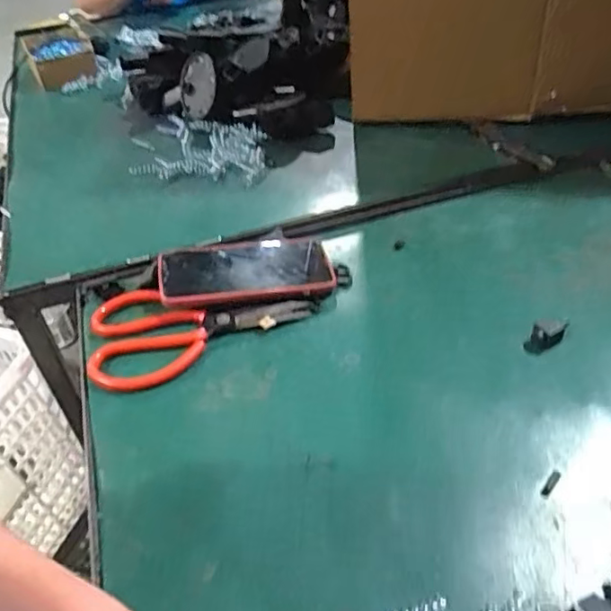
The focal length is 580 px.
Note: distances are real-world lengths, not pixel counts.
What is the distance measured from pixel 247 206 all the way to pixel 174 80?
0.324 metres

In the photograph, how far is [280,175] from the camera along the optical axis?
0.717 metres

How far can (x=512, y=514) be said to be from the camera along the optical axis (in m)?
0.382

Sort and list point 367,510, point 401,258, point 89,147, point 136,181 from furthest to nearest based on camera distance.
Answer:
point 89,147 > point 136,181 > point 401,258 > point 367,510

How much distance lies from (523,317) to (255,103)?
18.89 inches

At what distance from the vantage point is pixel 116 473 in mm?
423

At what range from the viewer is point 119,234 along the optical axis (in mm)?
655

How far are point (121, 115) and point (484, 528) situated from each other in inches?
31.52

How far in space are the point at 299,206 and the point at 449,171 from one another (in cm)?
18.7

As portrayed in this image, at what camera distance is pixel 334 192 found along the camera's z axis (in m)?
0.683

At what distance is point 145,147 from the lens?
809 millimetres

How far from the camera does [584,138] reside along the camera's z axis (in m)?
0.691

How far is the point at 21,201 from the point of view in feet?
2.371

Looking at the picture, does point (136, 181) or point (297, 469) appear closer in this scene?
point (297, 469)

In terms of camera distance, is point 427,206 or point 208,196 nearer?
point 427,206

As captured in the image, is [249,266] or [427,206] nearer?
[249,266]

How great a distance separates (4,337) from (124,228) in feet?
1.308

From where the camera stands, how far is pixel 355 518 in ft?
1.276

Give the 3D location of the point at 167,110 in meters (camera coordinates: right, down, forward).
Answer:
(-0.205, -0.289, 0.866)

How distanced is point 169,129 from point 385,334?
507mm

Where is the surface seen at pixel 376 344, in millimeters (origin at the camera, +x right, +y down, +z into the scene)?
(61, 34, 506)

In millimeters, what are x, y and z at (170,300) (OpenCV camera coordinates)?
(-120, -4, 518)

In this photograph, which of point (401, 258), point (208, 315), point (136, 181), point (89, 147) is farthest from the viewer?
point (89, 147)
